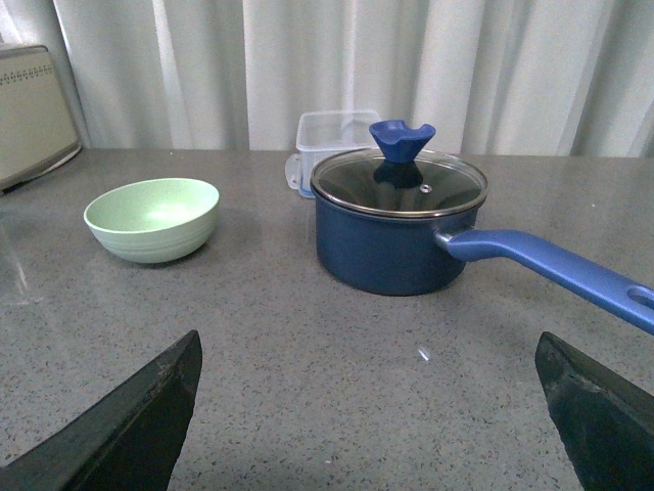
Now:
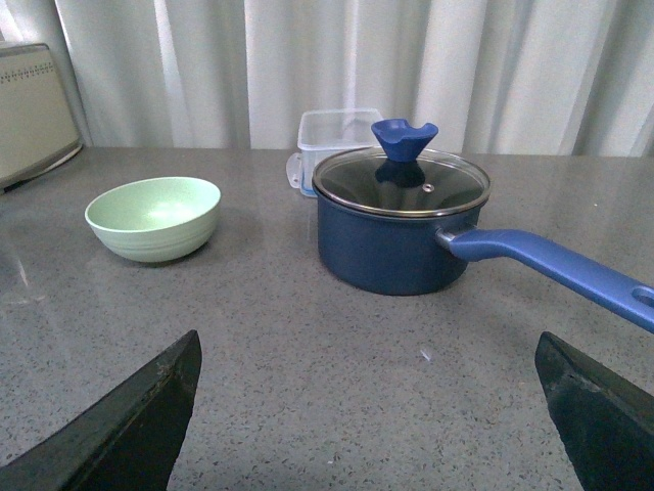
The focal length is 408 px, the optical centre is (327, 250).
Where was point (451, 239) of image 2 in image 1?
[448, 240]
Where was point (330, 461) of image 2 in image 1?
[328, 461]
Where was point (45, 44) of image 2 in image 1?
[44, 46]
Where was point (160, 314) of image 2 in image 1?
[159, 315]
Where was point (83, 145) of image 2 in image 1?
[82, 147]
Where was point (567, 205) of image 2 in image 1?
[565, 205]
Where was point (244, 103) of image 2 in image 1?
[243, 105]
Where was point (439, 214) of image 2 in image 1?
[437, 214]
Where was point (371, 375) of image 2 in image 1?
[369, 375]
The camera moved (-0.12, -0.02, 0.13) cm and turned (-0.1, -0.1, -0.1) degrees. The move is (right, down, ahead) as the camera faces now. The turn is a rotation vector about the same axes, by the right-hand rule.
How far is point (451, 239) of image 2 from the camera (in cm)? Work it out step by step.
In image 1: (448, 240)
Lens distortion: small
Without the rotation = (448, 240) rotated by (0.1, 0.1, 0.1) degrees = (449, 239)
Shift in x = 449 − 451 = -2 px, too small to triangulate
Depth ≈ 33.5 cm
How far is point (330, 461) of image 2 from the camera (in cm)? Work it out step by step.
In image 1: (328, 461)
Lens distortion: small
Without the rotation = (328, 461) rotated by (0.1, 0.1, 0.1) degrees = (328, 460)
Shift in x = 328 − 330 = -2 px, too small to triangulate
Depth ≈ 24.6 cm
